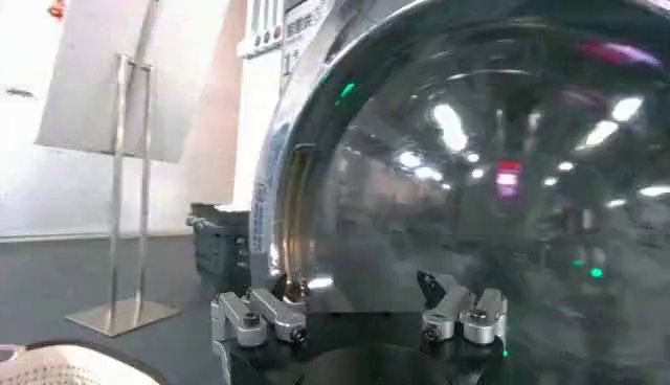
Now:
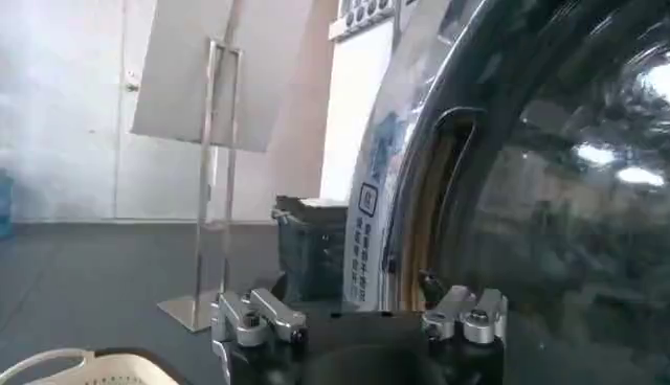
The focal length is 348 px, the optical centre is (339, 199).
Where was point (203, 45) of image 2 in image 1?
[114, 60]
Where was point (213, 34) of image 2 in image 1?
[123, 50]
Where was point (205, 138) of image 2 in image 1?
[118, 150]
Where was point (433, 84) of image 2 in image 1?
[288, 131]
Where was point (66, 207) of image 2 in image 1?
out of view
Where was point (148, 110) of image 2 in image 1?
[55, 122]
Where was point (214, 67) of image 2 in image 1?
[125, 82]
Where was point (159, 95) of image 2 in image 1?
[68, 107]
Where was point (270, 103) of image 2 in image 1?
[183, 115]
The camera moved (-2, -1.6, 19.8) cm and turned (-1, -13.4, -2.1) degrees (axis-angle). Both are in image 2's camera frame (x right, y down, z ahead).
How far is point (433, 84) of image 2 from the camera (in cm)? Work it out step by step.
In image 1: (288, 131)
Lens distortion: small
Without the rotation = (288, 131) rotated by (1, 13.4, 2.1) degrees = (372, 125)
Parallax in x = 372 - 433 = -61 px
Pixels from centre = 372 - 339 = 33 px
Depth = (focal length * move right - pixels from centre * move ahead) / parallax = (348 * (-2) - 33 * 19.8) / (-61) = (-696 - 653.4) / (-61) = -1349.4 / (-61) = 22.1 cm
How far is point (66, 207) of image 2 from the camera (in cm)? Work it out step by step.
In image 1: out of view, so can't triangulate
Estimated depth: about 267.9 cm
